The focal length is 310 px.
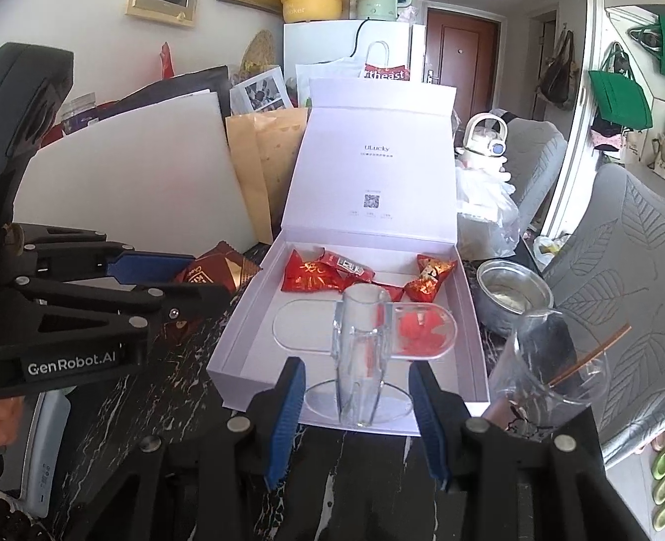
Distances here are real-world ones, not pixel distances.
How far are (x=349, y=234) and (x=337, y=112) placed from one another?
0.215m

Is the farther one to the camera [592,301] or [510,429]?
[592,301]

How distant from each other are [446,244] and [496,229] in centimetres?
8.4

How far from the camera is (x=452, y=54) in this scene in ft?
9.567

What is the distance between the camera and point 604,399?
0.282 m

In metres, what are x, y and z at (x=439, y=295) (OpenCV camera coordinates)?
(0.130, 0.030, 0.356)

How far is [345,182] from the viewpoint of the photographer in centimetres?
39.7

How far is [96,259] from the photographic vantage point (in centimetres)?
13.0

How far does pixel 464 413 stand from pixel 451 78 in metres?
4.202

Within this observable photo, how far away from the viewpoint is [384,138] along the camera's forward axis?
16.32 inches

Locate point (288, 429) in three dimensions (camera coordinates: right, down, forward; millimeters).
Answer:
(-14, 49, 86)

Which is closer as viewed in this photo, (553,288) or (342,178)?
(342,178)

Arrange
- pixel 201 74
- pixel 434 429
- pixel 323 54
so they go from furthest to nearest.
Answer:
1. pixel 323 54
2. pixel 201 74
3. pixel 434 429

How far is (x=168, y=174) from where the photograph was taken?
0.329 metres

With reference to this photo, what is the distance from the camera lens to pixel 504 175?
0.503m

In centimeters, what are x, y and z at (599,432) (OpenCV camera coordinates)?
(38.2, 23.2, 26.6)

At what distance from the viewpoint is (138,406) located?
24.3 centimetres

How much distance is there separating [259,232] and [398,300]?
0.236 metres

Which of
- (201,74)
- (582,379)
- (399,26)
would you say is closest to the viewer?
(582,379)

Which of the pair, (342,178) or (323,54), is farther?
(323,54)

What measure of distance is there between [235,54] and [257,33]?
10.44 inches

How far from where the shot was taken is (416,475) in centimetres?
19.9

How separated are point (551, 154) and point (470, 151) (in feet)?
0.581
